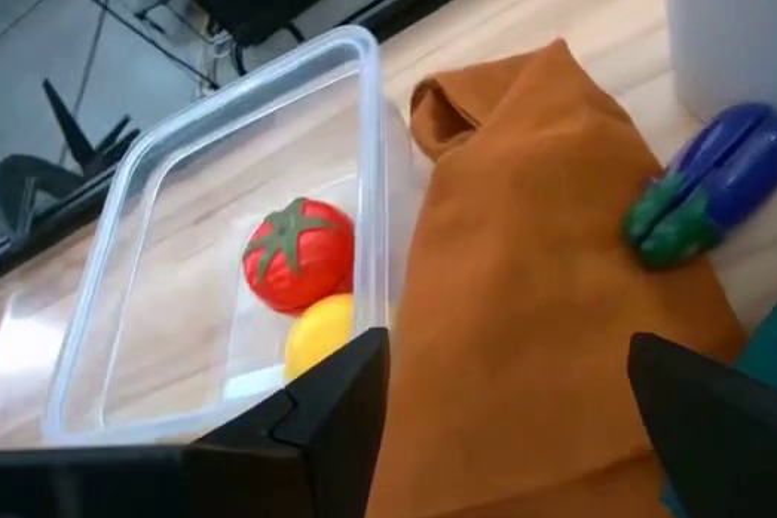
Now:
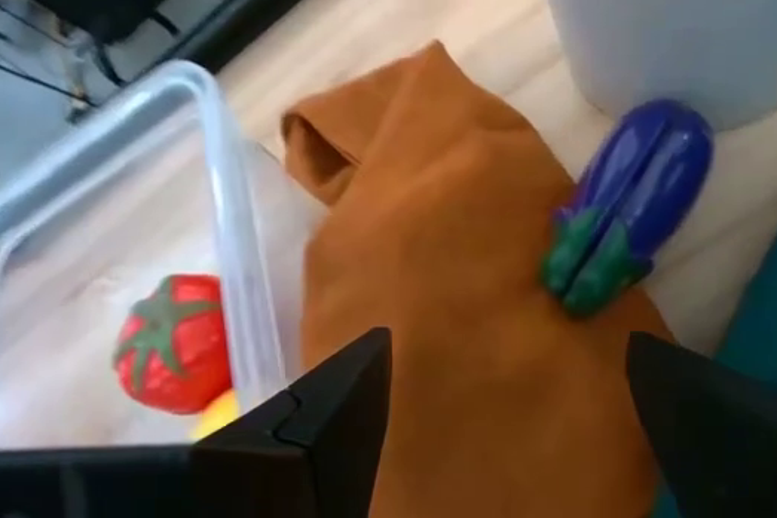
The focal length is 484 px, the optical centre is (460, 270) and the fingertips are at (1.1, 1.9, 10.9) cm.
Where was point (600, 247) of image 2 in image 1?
[682, 206]
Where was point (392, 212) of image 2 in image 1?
[506, 157]
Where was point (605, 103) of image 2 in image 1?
[700, 108]
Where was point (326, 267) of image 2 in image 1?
[447, 188]
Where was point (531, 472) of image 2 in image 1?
[587, 380]
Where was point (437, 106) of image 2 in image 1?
[555, 84]
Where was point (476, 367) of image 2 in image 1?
[555, 286]
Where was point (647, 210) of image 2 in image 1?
[727, 186]
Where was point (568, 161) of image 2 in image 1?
[659, 153]
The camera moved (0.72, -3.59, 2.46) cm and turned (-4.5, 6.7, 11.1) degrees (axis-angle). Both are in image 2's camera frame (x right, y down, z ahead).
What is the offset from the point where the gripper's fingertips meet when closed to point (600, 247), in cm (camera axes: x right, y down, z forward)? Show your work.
Match in image 1: (682, 206)
Lens distortion: small
Without the rotation = (682, 206) rotated by (4.5, -6.7, -11.1) degrees = (601, 135)
Parallax in y = 135 - 247 = -112 px
Pixels from centre = 135 - 270 = -135 px
Depth = (focal length · move down - pixels from centre · move ahead) / parallax = (484 · (-3.59) - (-135) · 2.46) / (-112) = (-1737.56 - (-332.1)) / (-112) = -1405.46 / (-112) = 12.5 cm
Right of the camera = (x - centre x) · depth / focal length = (600 - 460) · 12.5 / 484 = 3.6 cm
Down from the camera = (y - centre y) · depth / focal length = (247 - 270) · 12.5 / 484 = -0.6 cm
Offset = (right, down, depth) - fingertips = (3.6, -0.6, 12.5) - (1.1, 1.9, 10.9) = (2.5, -2.5, 1.6) cm
If I closed now, would that point be between the fingertips? no
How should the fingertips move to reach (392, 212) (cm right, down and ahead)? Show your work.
Match in image 1: (506, 157)
Lens distortion: small
Without the rotation = (506, 157) rotated by (4.5, -6.7, -11.1) degrees = (423, 115)
Parallax in y = 115 - 212 = -97 px
Pixels from centre = 115 - 270 = -155 px
Depth = (focal length · move down - pixels from centre · move ahead) / parallax = (484 · (-3.59) - (-155) · 2.46) / (-97) = (-1737.56 - (-381.3)) / (-97) = -1356.26 / (-97) = 14.0 cm
Right of the camera = (x - centre x) · depth / focal length = (392 - 460) · 14.0 / 484 = -2.0 cm
Down from the camera = (y - centre y) · depth / focal length = (212 - 270) · 14.0 / 484 = -1.7 cm
Offset = (right, down, depth) - fingertips = (-2.0, -1.7, 14.0) - (1.1, 1.9, 10.9) = (-3.1, -3.6, 3.1) cm
If I closed now, would that point be between the fingertips? no
